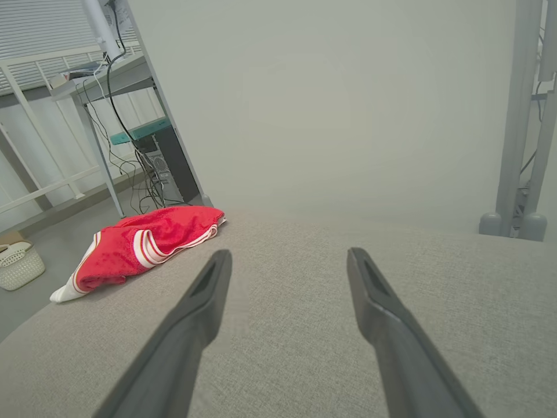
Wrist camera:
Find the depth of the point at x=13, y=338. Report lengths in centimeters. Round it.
41 cm
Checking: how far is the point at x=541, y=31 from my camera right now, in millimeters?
442 mm
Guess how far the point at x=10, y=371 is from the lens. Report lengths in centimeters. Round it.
34 cm
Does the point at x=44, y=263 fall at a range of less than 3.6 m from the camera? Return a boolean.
true
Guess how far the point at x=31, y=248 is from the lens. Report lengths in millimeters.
1444 mm
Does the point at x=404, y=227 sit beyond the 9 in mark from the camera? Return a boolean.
true
